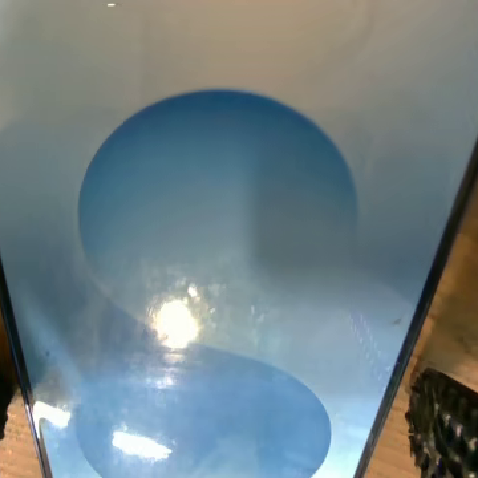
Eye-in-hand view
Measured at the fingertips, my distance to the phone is 56 millimetres.
